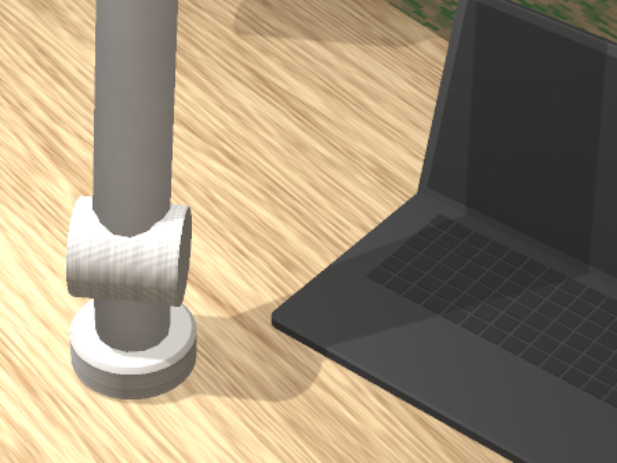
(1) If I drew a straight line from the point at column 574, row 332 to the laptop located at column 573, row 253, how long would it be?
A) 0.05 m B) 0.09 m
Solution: B)
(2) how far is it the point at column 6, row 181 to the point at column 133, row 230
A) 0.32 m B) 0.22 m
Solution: A)
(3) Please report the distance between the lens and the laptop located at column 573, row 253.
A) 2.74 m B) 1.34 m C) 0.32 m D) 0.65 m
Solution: B)
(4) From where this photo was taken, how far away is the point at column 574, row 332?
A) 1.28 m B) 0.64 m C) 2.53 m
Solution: A)
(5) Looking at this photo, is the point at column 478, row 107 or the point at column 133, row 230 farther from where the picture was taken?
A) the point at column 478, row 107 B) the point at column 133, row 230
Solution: A)
